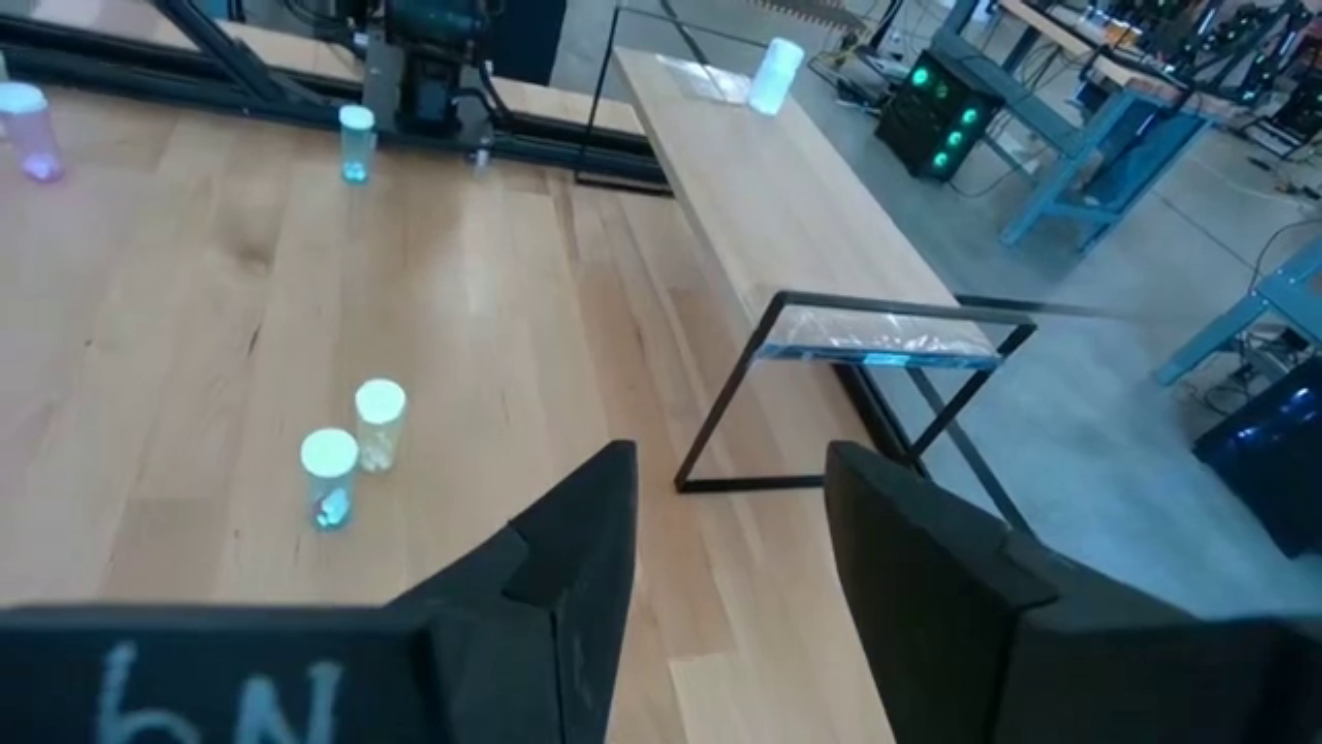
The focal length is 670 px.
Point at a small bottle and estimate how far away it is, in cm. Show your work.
Position in the image: (25, 110)
Endpoints: (17, 84), (40, 180)
Size in the image = √((40 − 17)² + (180 − 84)²) = 99 px
Real size ≈ 6.5 cm
Distance from the camera = focal length × real size ÷ size in the image = 670 × 6.5 ÷ 99 = 44.0 cm
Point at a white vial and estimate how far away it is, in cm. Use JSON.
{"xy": [379, 399], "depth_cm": 37.9}
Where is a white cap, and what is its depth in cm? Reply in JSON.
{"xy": [327, 455], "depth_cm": 34.4}
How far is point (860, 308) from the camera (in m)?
0.39
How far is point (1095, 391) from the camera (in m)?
2.55
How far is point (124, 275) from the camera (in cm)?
45.1
